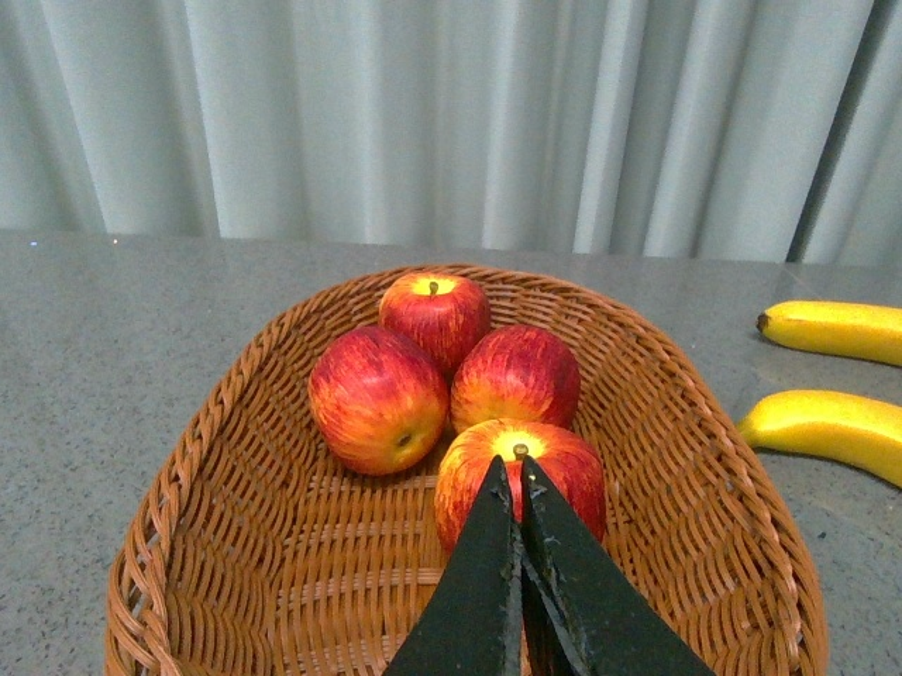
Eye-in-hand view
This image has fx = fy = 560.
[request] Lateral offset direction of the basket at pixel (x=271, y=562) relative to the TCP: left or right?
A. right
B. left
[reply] B.
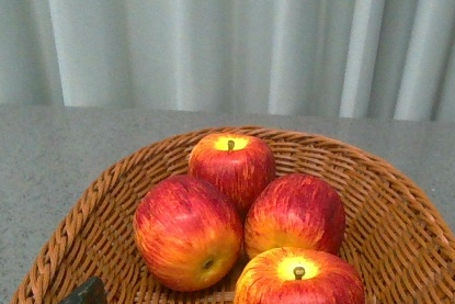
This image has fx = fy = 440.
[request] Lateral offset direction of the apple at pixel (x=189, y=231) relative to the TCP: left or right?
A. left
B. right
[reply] A.
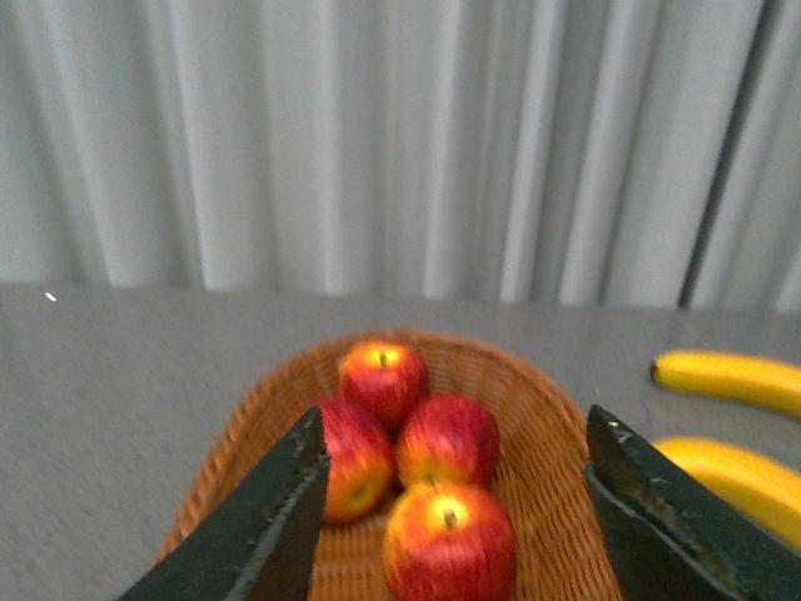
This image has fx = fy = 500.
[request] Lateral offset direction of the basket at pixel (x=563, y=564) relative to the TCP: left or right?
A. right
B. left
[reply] A.
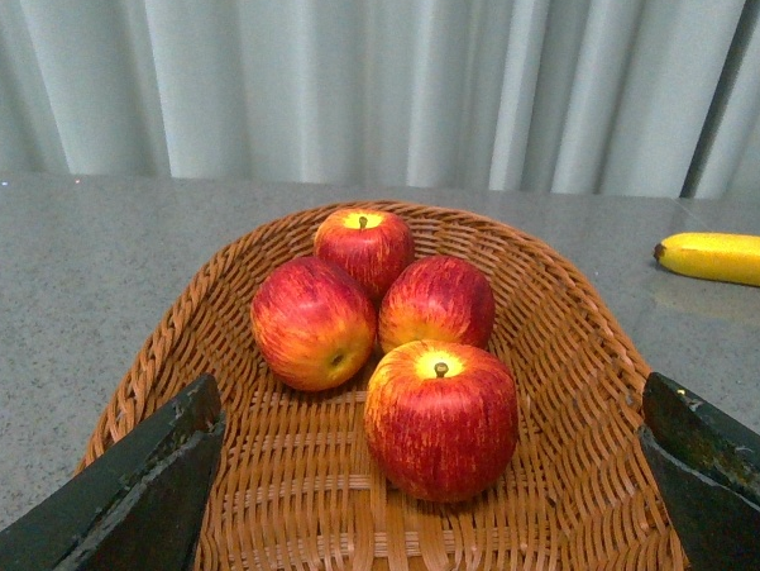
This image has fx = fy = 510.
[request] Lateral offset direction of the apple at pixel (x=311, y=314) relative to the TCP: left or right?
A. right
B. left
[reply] B.
